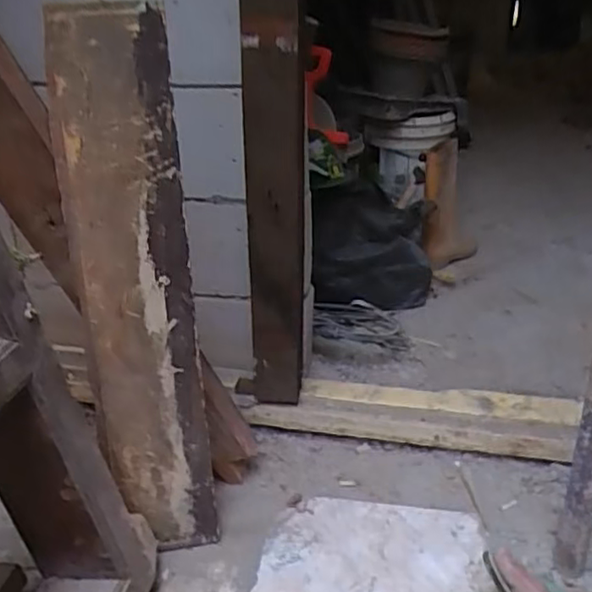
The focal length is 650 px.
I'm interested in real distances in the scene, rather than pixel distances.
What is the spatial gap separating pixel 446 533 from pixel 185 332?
1.645ft

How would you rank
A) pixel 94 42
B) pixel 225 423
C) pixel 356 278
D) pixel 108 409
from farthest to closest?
pixel 356 278, pixel 225 423, pixel 108 409, pixel 94 42

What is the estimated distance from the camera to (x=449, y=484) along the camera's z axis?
108.7 centimetres

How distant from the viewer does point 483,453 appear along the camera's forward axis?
1134mm

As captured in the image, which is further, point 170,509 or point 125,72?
point 170,509

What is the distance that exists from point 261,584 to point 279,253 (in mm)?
499

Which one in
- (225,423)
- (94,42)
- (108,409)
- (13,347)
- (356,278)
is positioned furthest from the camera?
(356,278)

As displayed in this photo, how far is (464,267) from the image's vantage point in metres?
1.82

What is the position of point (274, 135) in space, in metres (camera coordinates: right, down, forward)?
(-0.034, -0.259, 1.042)

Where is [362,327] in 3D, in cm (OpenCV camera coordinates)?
(15.7, 7.4, 154.1)

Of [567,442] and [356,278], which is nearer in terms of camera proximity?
[567,442]

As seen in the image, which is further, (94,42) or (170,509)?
(170,509)

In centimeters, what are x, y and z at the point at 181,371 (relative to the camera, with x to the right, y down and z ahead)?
(-16.1, 10.6, 91.8)

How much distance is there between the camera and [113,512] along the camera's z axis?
0.82 metres

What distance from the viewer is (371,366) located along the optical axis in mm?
1390

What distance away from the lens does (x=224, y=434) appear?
1.04 meters

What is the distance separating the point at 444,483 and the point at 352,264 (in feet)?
1.98

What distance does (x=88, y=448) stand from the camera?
789 mm

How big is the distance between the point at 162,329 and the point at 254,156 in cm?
35.8

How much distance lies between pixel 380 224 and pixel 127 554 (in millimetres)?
997

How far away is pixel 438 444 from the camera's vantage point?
1.14 m

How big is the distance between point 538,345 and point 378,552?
0.70m

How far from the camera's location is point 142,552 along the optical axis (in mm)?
865
